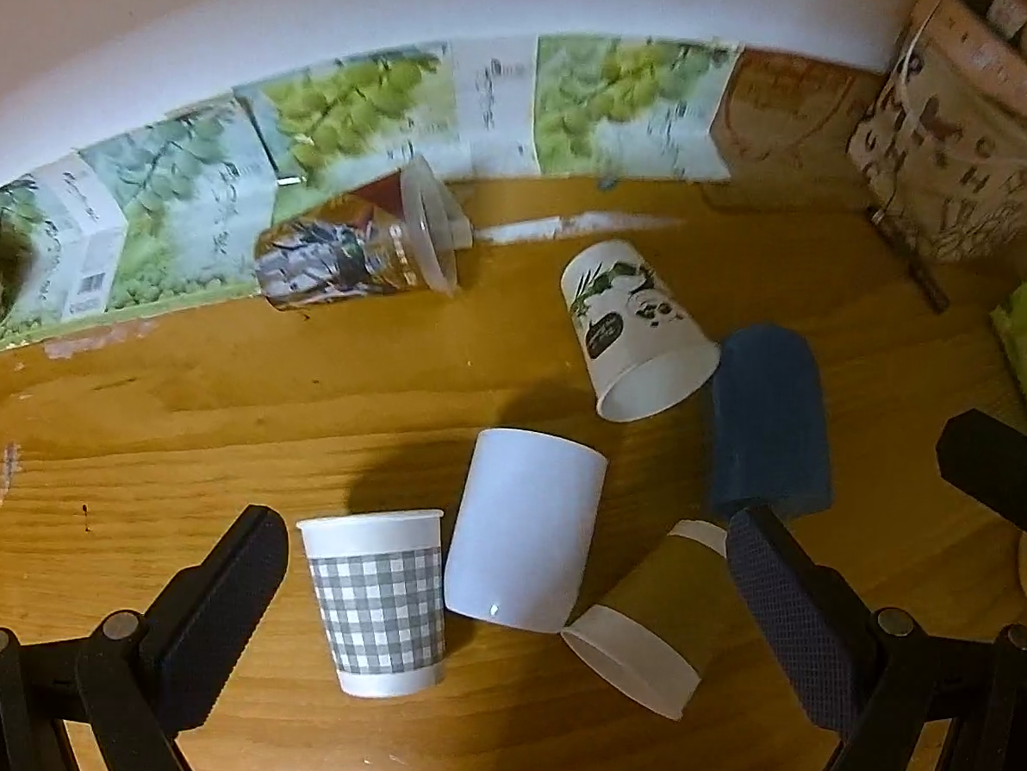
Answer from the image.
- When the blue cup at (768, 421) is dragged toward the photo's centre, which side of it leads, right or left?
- Left.
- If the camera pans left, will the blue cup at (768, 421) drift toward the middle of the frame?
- No.
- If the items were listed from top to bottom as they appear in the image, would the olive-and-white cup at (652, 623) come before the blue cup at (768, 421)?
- No.
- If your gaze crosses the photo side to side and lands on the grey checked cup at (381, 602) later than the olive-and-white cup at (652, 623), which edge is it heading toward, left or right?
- Left.
